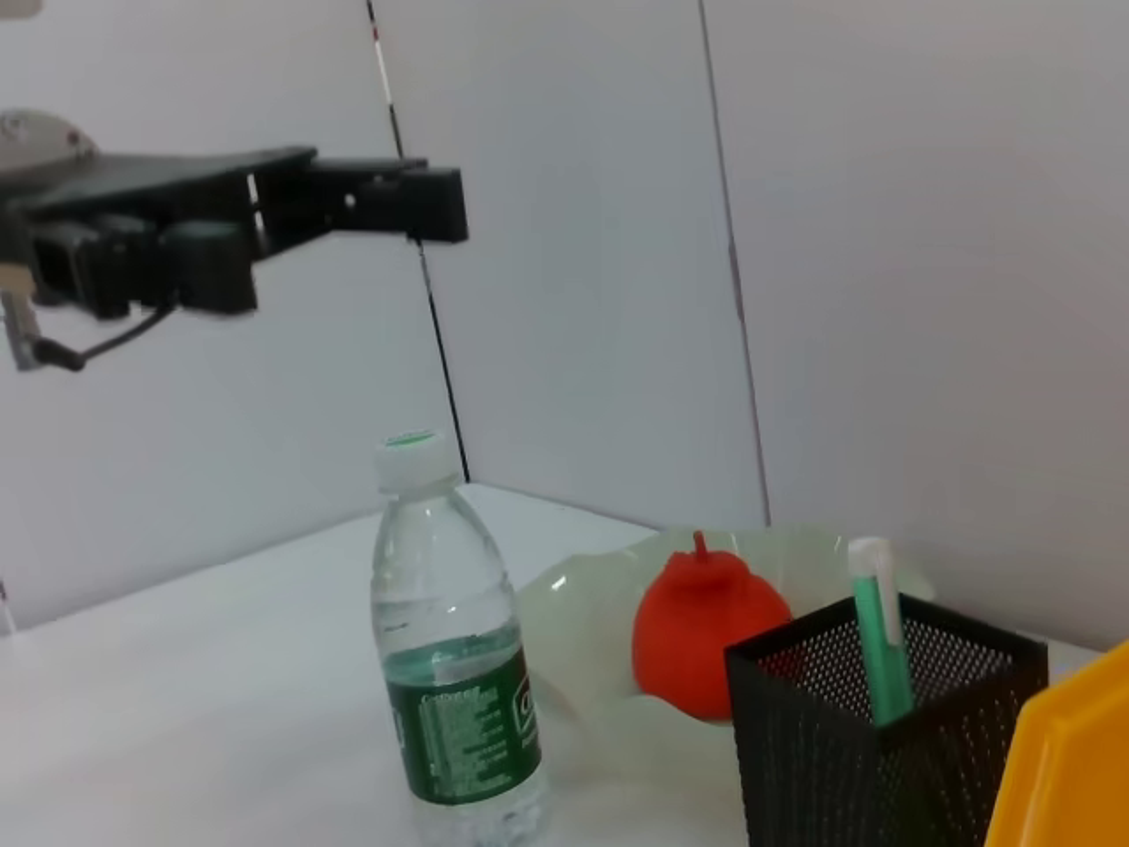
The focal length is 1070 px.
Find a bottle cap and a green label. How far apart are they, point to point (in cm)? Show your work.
Bottle cap: pixel (413, 459), depth ≈ 41.9 cm
Green label: pixel (468, 733), depth ≈ 43.0 cm
Gap in the image plane ≈ 11.2 cm
Depth gap = 43.0 - 41.9 = 1.1 cm
Straight-line distance = sqrt(gap in the image plane^2 + depth gap^2) = sqrt(11.2^2 + 1.1^2) = 11.3 cm
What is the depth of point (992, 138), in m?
0.497
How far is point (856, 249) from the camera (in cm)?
57.8
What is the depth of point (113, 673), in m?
0.712
